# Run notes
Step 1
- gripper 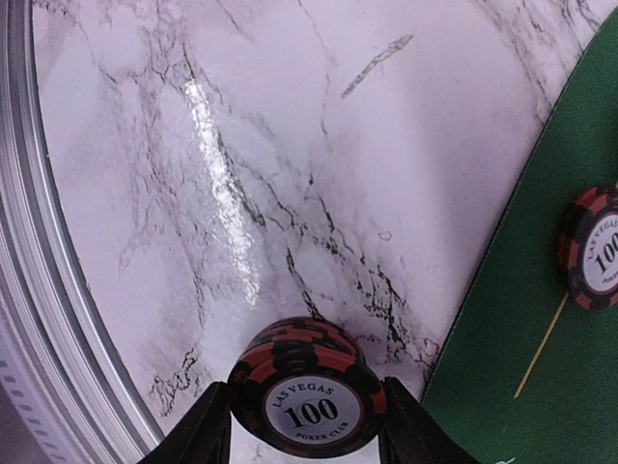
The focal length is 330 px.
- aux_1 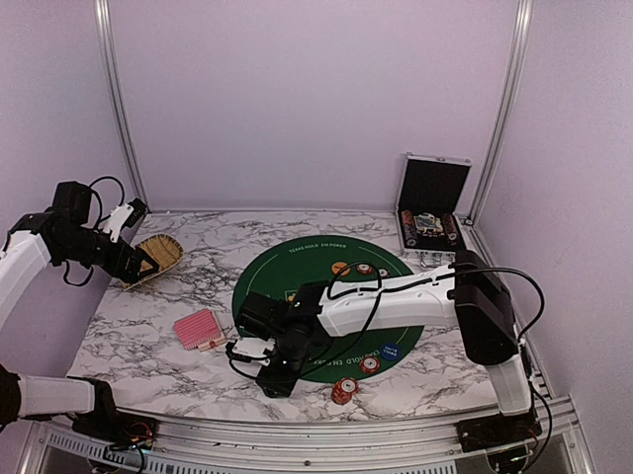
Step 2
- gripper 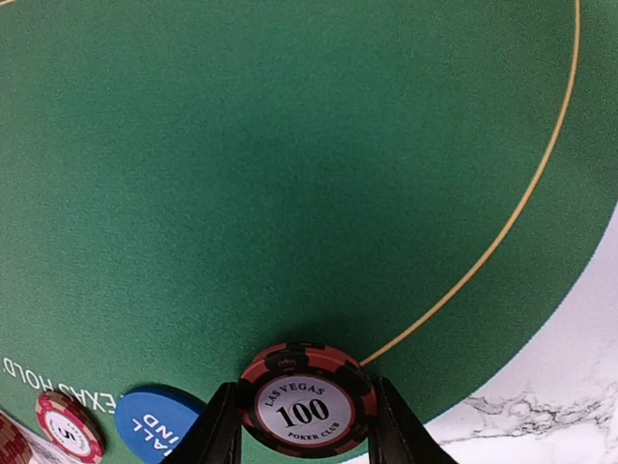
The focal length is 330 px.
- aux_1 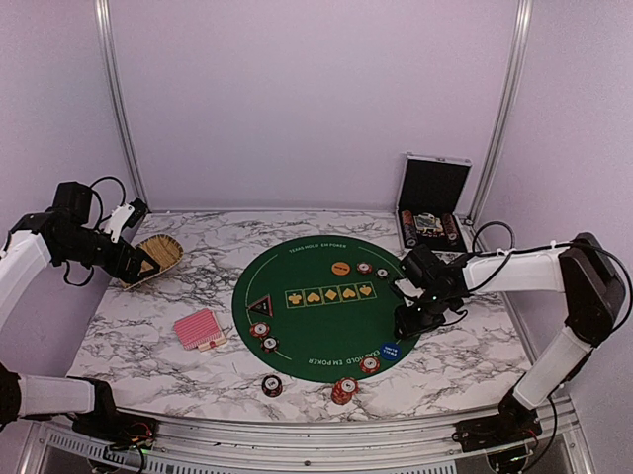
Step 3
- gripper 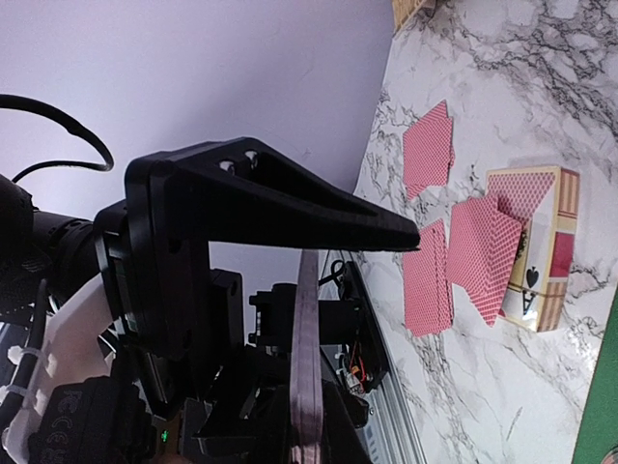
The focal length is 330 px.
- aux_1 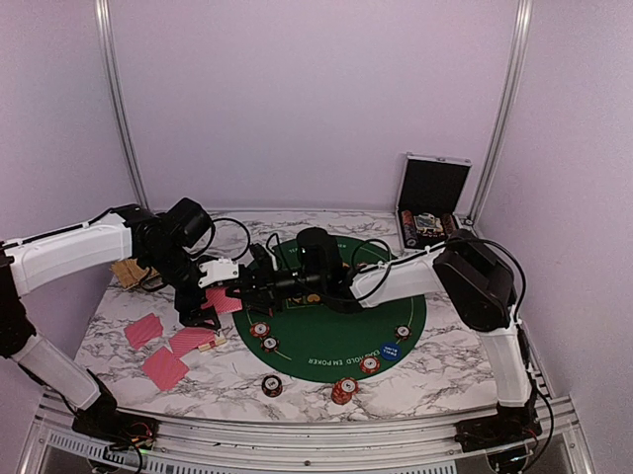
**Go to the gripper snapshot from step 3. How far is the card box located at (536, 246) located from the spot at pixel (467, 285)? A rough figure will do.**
I'd say 7 cm.

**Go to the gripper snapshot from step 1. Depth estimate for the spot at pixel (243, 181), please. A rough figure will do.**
Roughly 9 cm from the viewpoint.

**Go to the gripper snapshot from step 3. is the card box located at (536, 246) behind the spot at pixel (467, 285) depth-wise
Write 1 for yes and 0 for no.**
0

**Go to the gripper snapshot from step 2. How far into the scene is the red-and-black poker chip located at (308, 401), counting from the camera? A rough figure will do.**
The red-and-black poker chip located at (308, 401) sits about 8 cm away.

